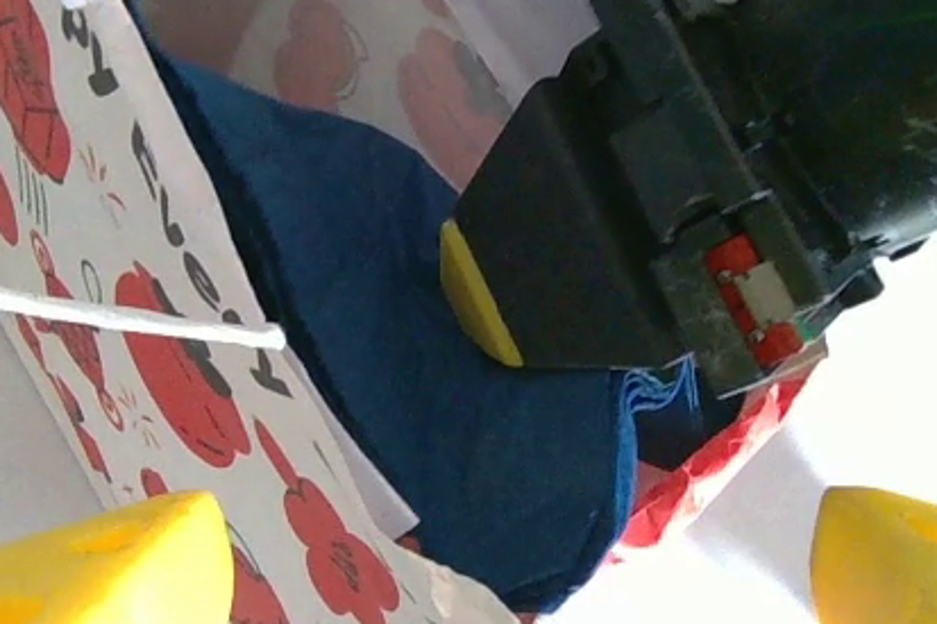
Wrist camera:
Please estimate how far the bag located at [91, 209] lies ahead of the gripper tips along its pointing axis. 12.8 centimetres.
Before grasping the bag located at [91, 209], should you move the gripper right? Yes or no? No.
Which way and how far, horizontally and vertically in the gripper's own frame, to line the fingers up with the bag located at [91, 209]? Left: 10.5 centimetres, then down: 2.5 centimetres.
